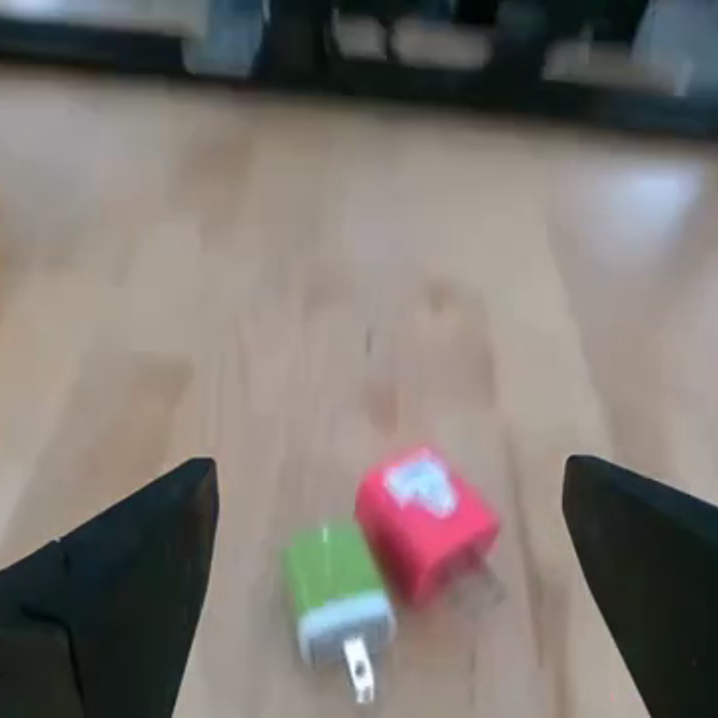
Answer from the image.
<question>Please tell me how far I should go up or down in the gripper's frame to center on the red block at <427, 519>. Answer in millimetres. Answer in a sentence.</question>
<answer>The up/down move of the end effector in its own frame that lines it up with the red block at <427, 519> is 62 mm down.</answer>
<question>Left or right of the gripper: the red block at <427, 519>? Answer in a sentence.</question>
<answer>To bring the tool in line with the red block at <427, 519>, nudge it right.</answer>
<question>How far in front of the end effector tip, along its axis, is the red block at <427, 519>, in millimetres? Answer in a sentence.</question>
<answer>For the fingertips to be even with the red block at <427, 519>, the arm must advance 82 mm.</answer>
